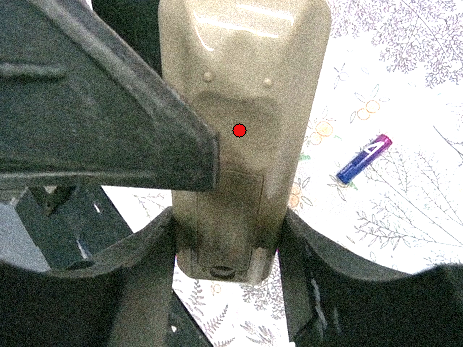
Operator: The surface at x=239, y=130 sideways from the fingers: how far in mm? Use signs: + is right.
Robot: +4
